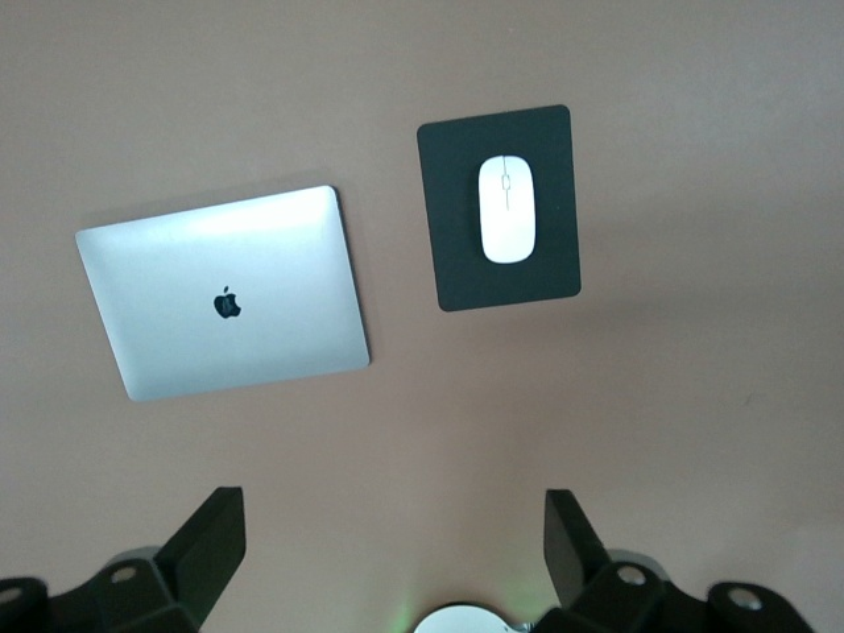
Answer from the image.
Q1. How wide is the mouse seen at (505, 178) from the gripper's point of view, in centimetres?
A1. 5.8

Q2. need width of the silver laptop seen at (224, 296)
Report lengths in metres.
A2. 0.211

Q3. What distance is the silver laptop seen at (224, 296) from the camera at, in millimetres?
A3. 589

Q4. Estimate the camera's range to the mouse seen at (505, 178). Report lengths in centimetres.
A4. 53.5

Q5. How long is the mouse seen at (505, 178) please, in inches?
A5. 4.4

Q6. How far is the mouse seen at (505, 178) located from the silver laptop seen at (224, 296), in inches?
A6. 13.5

